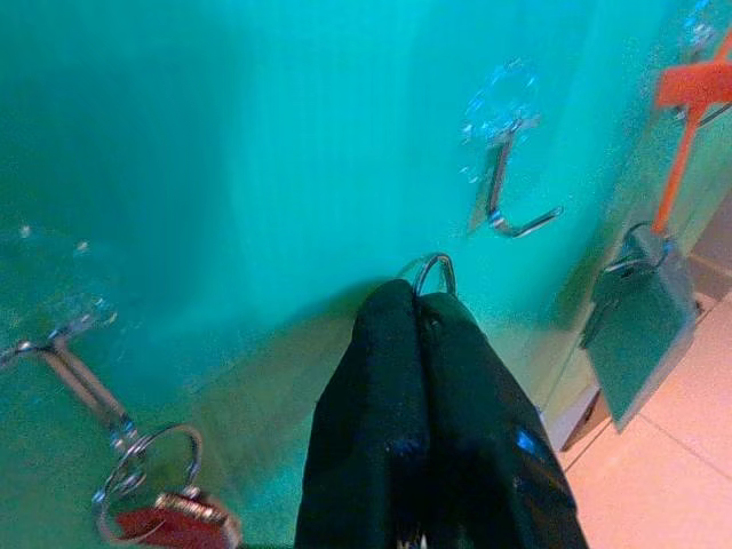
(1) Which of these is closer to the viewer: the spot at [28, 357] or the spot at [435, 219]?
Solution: The spot at [28, 357]
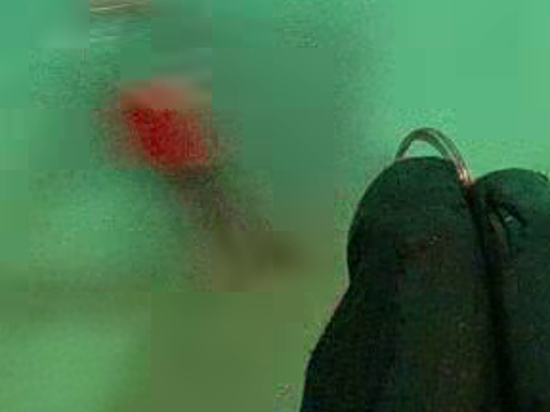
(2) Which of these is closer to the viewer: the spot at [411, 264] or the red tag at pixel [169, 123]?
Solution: The spot at [411, 264]
